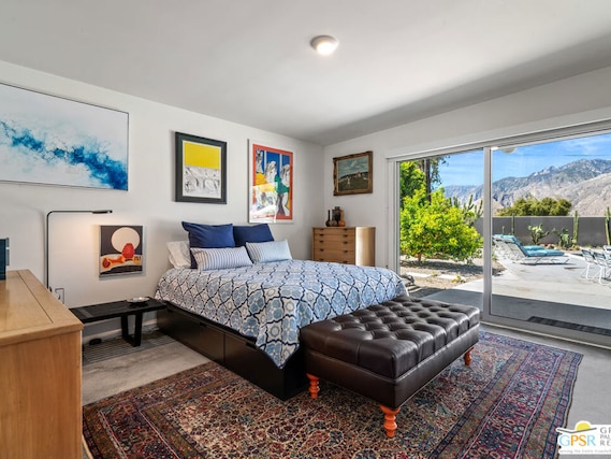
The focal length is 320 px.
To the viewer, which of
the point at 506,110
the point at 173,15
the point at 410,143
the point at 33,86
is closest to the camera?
the point at 173,15

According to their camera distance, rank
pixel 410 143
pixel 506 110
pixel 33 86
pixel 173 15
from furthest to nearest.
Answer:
pixel 410 143, pixel 506 110, pixel 33 86, pixel 173 15

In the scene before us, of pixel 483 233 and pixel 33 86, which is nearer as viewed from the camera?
pixel 33 86

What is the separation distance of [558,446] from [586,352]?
1.69 metres

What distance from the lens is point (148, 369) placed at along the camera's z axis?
101 inches

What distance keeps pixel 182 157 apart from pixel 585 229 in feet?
14.4

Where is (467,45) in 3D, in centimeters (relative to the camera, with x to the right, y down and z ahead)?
(125, -141, 241)

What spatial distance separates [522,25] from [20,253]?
435 centimetres

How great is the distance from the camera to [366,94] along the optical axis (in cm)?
336

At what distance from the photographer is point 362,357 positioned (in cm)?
178

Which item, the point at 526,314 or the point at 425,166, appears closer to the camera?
the point at 526,314

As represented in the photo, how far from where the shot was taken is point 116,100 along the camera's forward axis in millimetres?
3298

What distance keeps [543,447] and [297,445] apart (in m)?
1.26

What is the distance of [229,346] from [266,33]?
237 cm

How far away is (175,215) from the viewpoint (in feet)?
12.4

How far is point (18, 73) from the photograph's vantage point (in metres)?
2.78

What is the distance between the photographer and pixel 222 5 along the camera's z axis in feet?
6.62

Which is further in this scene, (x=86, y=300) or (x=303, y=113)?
(x=303, y=113)

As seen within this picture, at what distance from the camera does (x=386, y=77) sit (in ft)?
9.74

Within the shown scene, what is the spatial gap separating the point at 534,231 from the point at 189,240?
383 cm

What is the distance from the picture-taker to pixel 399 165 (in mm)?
4595

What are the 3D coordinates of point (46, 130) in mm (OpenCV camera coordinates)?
(-2331, -892, 2905)

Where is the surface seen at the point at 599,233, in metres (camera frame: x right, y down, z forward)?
(2.85, 0.04, 3.01)
